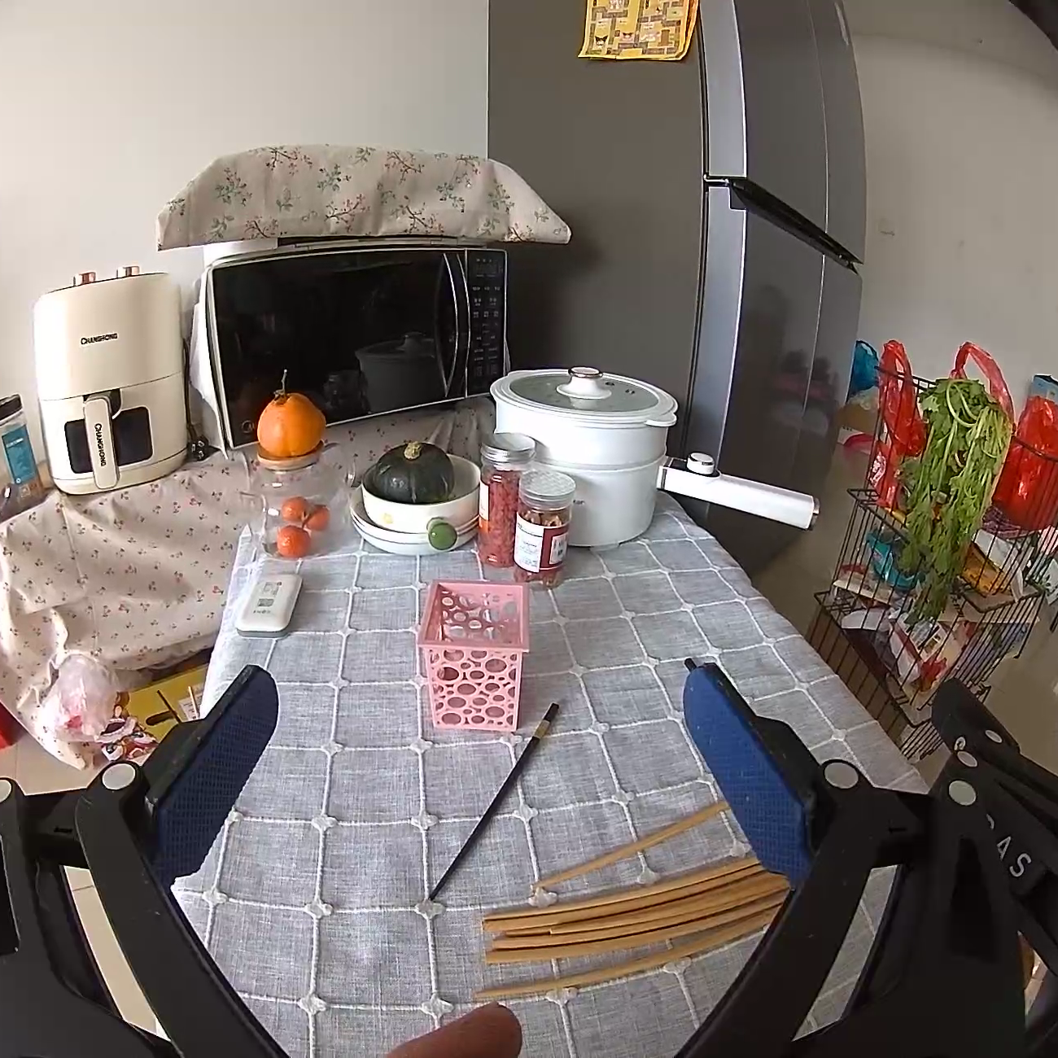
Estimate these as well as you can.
Along its longest axis, the green squash at 413,472 measures 10.7 cm.
A grasp on the green squash at 413,472 requires a jaw opening of about 7.5 cm.
Edge to edge, the pink perforated plastic utensil holder spans 7.0 cm.
Tip to tip, the pink perforated plastic utensil holder measures about 11.9 cm.
From where the picture was taken, the microwave is about 64.3 cm away.
